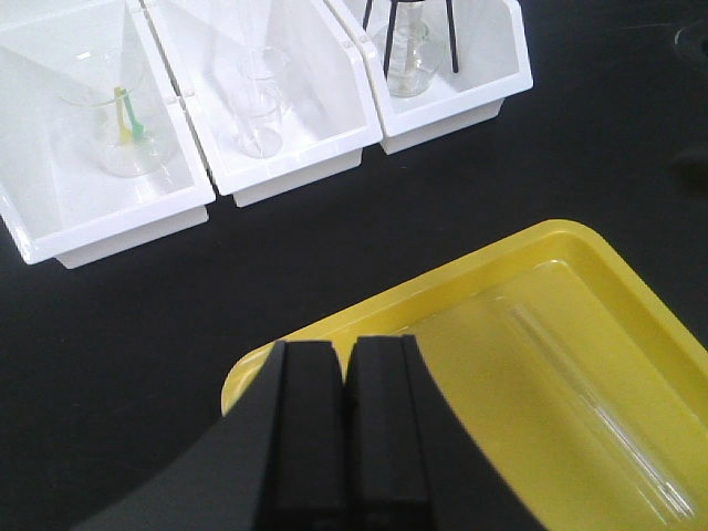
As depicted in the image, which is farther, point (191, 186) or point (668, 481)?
point (191, 186)

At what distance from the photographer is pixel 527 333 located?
0.437m

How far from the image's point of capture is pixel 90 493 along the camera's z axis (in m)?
0.384

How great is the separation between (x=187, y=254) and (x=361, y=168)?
0.186 meters

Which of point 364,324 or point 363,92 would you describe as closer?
point 364,324

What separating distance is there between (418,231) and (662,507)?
26.9 centimetres

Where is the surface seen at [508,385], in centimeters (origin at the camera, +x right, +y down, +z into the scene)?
(12.5, 10.8, 41.4)

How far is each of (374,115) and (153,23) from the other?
0.715ft

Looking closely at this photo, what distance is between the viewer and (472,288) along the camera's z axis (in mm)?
450

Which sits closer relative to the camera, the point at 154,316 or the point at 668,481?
the point at 668,481

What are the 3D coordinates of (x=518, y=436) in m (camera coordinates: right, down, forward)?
(0.126, 0.139, 0.394)

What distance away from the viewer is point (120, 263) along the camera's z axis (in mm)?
487

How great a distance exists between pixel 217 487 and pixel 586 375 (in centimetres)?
40.7

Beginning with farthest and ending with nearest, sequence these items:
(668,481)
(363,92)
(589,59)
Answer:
(589,59), (363,92), (668,481)

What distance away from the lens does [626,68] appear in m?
0.610

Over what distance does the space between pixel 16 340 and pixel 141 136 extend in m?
0.216

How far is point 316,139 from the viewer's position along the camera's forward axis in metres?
0.557

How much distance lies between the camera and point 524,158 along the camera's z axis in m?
0.541

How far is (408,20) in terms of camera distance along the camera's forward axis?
1.747 feet

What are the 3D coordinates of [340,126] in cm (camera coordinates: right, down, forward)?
(-0.3, -11.3, 52.6)

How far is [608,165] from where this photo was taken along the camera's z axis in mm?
533

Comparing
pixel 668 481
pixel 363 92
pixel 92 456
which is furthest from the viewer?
pixel 363 92

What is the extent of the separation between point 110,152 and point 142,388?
249mm
